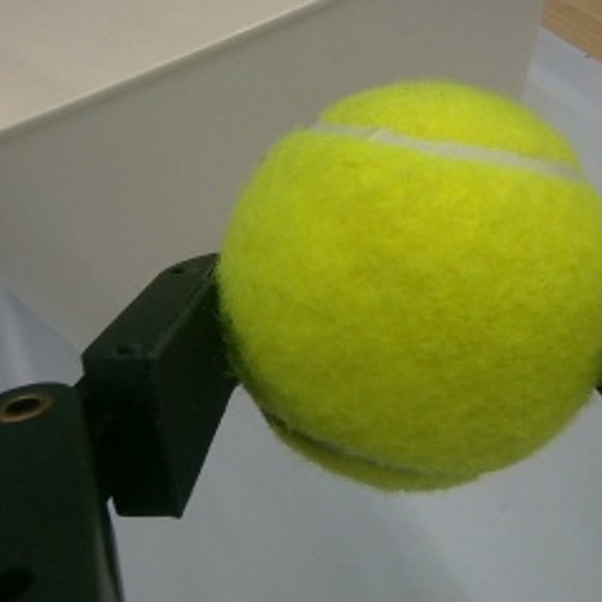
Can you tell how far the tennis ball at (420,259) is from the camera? 2.8in.
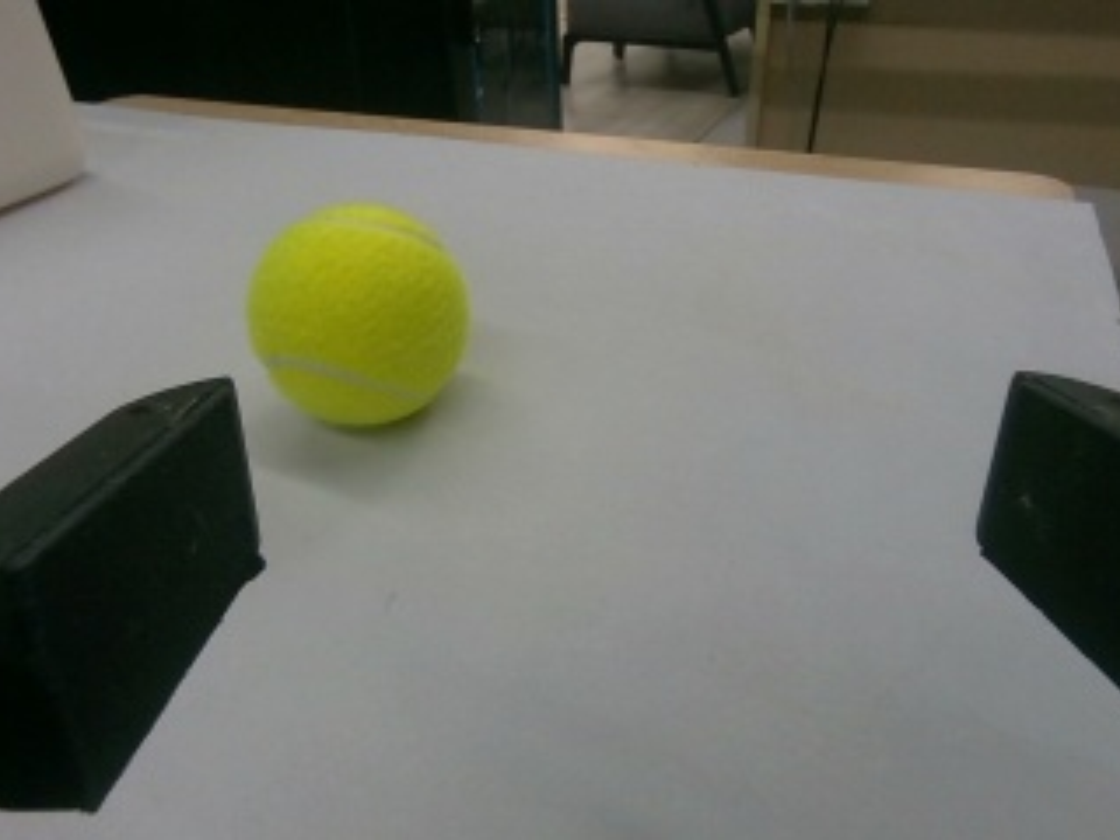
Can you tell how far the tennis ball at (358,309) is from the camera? 8.2in.
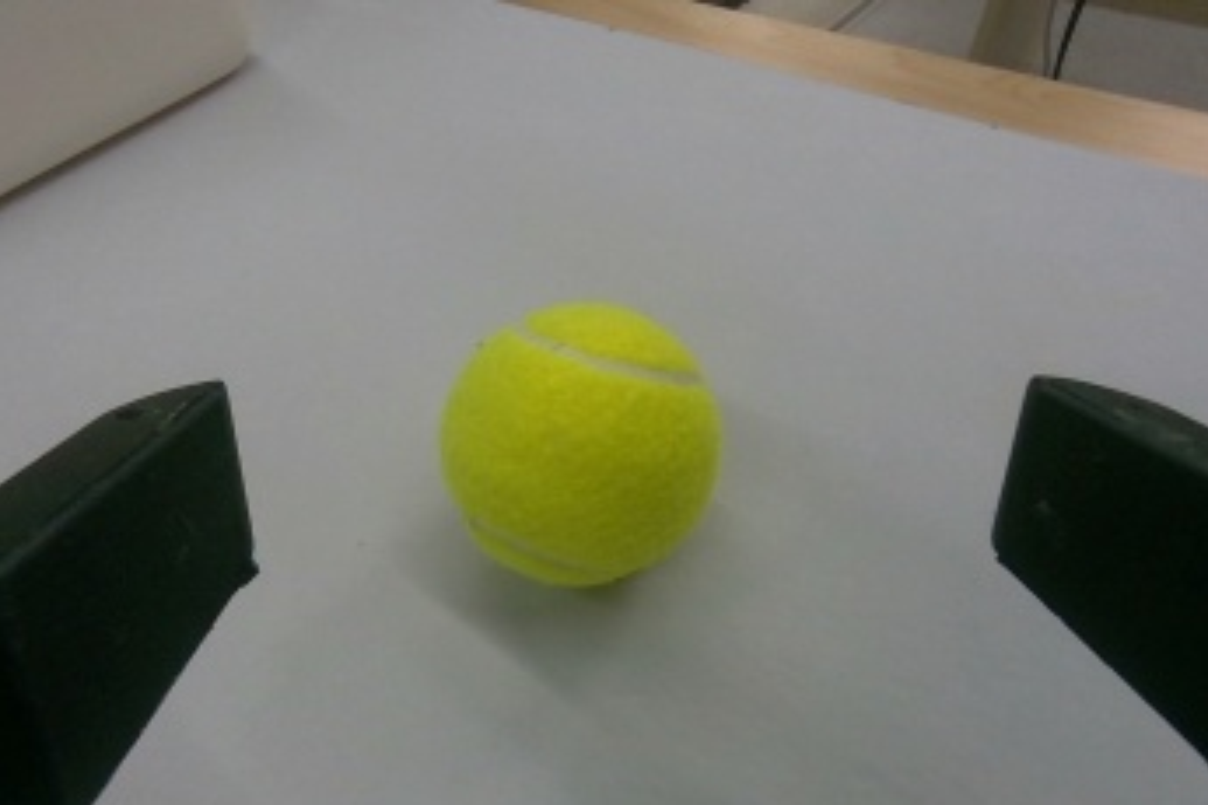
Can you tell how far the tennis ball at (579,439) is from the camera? 6.1in.
